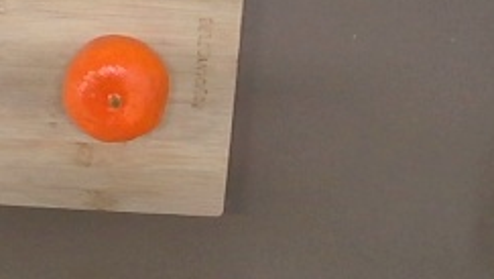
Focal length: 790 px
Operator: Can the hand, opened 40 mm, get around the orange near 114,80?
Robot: No
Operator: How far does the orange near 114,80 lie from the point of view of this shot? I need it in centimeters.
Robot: 52.8 cm
